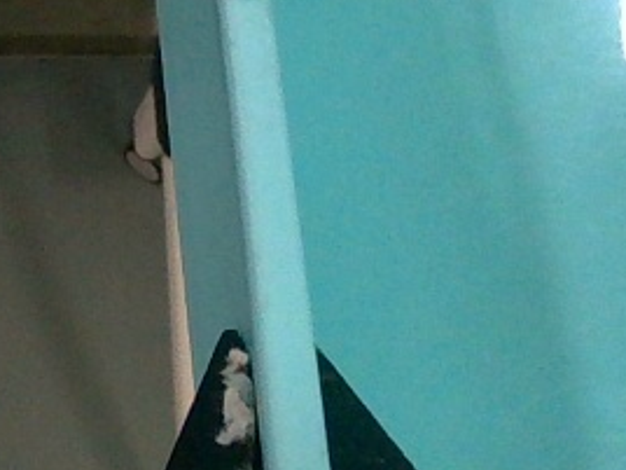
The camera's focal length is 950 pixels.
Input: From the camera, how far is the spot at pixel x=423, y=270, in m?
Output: 0.169 metres
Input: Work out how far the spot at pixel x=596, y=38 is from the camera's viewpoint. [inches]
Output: 7.4 inches
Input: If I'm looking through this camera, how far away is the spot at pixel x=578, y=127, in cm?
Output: 18.3 centimetres
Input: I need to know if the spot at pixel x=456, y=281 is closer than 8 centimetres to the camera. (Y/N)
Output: N
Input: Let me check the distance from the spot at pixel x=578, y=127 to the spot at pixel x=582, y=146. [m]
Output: 0.004 metres
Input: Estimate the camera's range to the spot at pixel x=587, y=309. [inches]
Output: 6.9 inches
